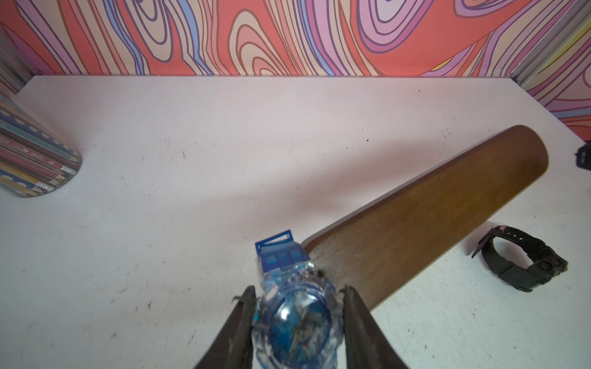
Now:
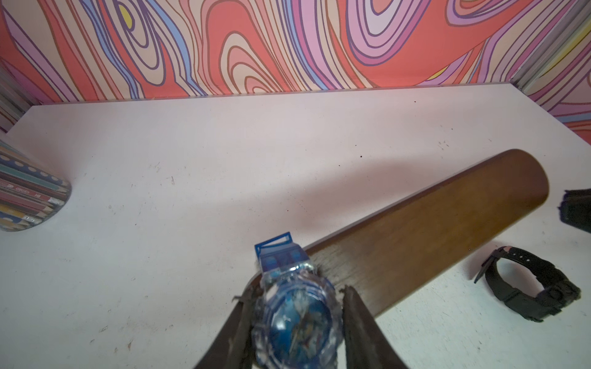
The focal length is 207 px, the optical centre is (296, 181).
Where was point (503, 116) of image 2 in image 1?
[502, 108]
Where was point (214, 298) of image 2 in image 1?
[229, 265]
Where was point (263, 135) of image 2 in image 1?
[272, 115]
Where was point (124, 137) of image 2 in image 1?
[132, 112]
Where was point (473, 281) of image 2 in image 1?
[470, 256]
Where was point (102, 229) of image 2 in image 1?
[116, 198]
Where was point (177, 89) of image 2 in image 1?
[183, 66]
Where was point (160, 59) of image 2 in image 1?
[168, 34]
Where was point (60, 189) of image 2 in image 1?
[71, 158]
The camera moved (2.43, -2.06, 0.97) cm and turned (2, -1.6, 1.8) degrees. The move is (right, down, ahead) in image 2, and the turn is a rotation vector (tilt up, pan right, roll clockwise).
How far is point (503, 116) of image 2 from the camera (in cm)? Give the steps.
Same point in image 1: (502, 108)
Lens distortion: small
Without the rotation = (502, 108) rotated by (-2, 1.6, -1.8) degrees = (509, 107)
Parallax in y = 107 - 116 = -9 px, too small to triangulate
Depth by eye ≈ 46.5 cm
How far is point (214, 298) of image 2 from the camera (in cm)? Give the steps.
Same point in image 1: (229, 265)
Lens distortion: small, but non-square pixels can throw off triangulation
Depth by eye ≈ 23.9 cm
